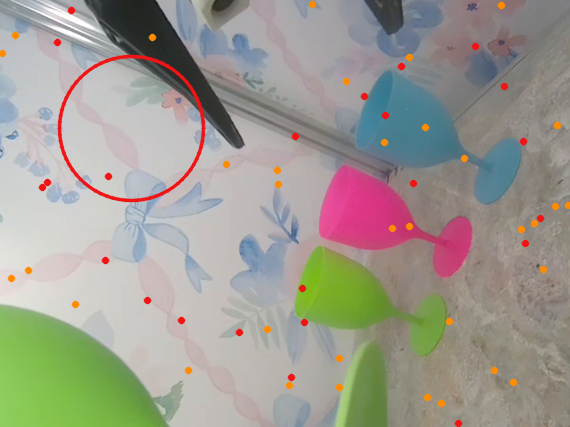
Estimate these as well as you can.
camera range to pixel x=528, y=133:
51.8 cm
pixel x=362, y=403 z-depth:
10.8 cm
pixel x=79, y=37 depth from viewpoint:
83.1 cm
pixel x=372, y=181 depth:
53.5 cm
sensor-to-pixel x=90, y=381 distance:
10.9 cm
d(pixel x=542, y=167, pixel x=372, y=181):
17.5 cm
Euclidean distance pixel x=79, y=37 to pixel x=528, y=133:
69.3 cm
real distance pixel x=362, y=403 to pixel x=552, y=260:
38.4 cm
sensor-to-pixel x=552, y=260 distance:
41.7 cm
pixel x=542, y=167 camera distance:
47.6 cm
